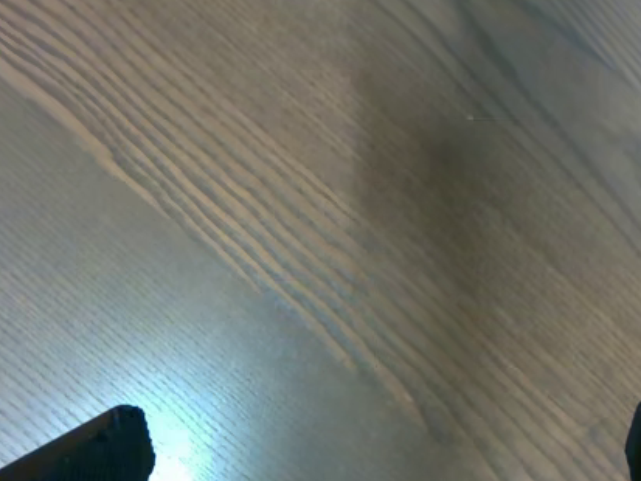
For this image, determine the depth of pixel (143, 252). Answer in metres.

0.325 m.

Roughly how far is pixel (301, 323) from pixel (109, 104) in the actual scene in metres?

0.183 m.

From where this photo was taken, how far away is pixel (387, 337) in metres?

0.328 m.

